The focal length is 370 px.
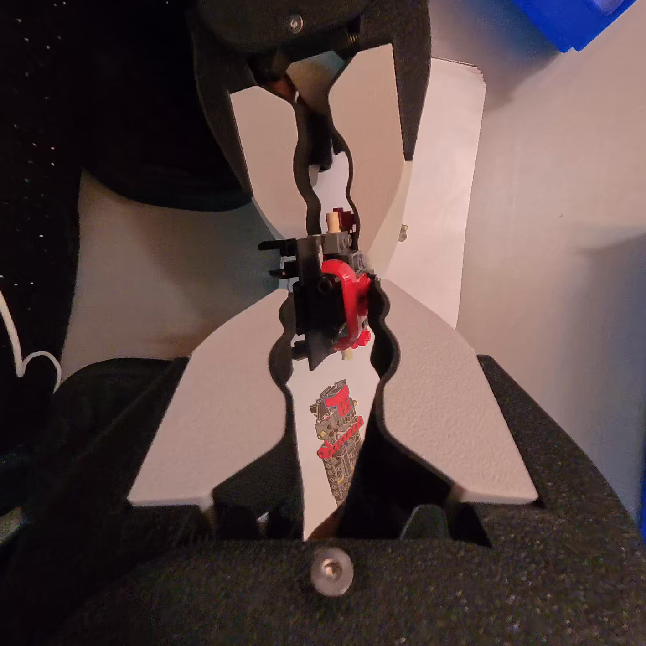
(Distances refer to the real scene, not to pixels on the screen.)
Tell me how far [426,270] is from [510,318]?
0.07 m

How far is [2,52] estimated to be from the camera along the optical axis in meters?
0.17

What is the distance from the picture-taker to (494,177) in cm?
26.2

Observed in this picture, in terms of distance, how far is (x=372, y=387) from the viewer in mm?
258

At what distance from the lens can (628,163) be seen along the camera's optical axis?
10.56 inches

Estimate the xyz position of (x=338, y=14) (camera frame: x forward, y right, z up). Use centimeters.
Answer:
(12.8, 0.6, 11.0)

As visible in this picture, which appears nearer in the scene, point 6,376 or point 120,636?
point 120,636

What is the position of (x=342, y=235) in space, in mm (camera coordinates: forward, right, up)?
(144, 8, 35)

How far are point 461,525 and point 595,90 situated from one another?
0.34 metres

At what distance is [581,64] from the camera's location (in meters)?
0.26

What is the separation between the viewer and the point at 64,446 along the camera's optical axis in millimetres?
229

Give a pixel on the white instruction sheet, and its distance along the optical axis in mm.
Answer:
(435, 212), 259 mm

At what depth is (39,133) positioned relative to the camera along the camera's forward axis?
19.2 centimetres

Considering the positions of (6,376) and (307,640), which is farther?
(6,376)

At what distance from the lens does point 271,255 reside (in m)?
0.25

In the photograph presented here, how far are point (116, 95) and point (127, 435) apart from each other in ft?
0.77

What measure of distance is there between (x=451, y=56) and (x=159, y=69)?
19.9 centimetres

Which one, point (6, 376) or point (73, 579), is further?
point (6, 376)
